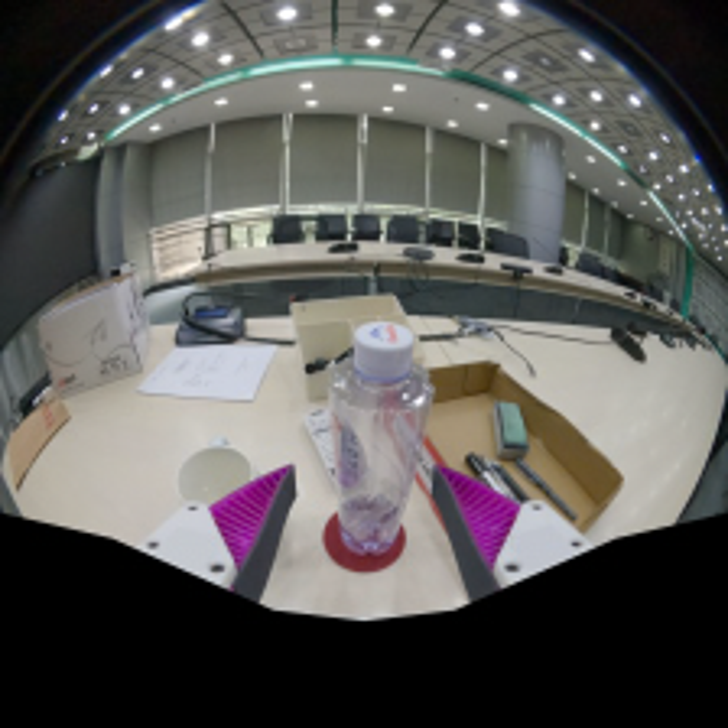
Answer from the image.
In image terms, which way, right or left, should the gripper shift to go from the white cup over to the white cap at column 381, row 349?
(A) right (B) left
A
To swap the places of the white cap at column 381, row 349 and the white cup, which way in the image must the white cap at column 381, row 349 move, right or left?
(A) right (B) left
B
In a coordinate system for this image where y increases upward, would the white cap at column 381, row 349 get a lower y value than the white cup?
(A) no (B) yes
A
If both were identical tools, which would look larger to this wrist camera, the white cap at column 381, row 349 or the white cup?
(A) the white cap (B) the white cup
A
